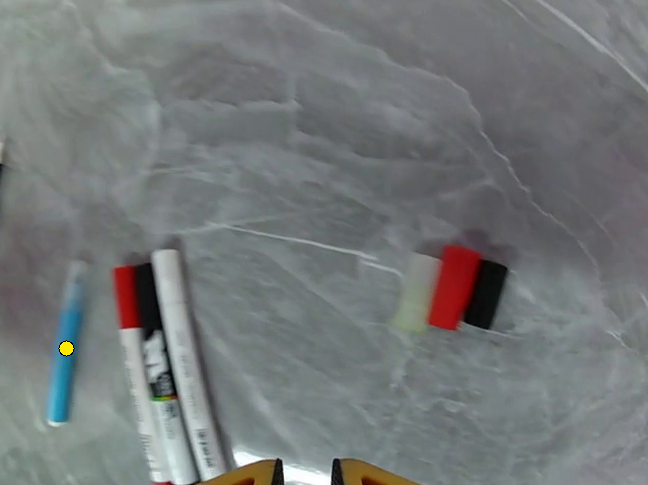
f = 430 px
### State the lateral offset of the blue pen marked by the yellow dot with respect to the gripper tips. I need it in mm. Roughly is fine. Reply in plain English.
The off-center distance of the blue pen marked by the yellow dot from the gripper centerline is 173 millimeters left.

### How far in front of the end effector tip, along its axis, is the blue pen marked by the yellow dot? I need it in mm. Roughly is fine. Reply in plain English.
The along-axis distance from the fingertips to the blue pen marked by the yellow dot works out to 151 millimeters.

